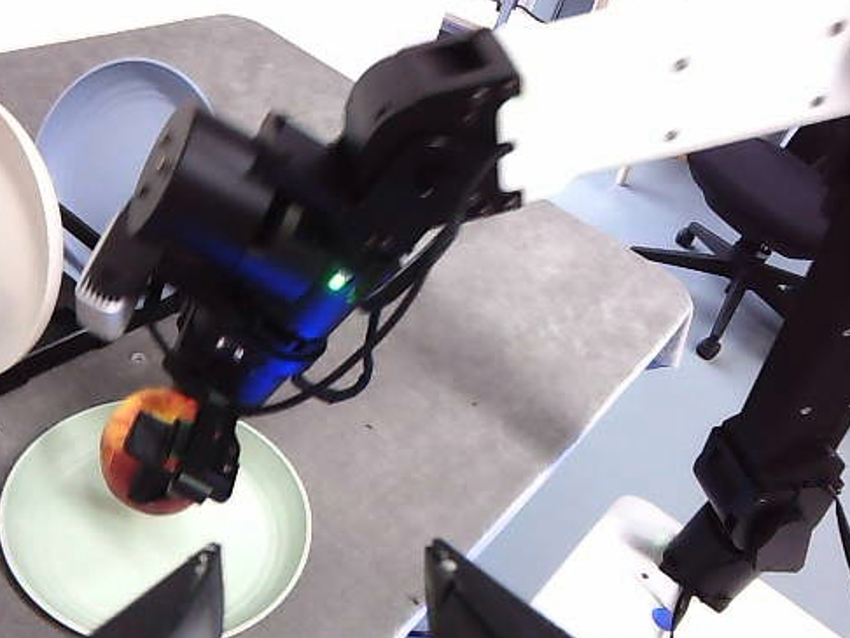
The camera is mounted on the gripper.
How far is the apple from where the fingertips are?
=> That's about 36.7 cm.
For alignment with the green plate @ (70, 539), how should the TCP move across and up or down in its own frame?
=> It's 16.7 cm to the left and 19.0 cm down in the gripper's frame.
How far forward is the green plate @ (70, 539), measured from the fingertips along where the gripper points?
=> Around 35.0 cm to go.
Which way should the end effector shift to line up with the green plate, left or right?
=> Hmm, left.
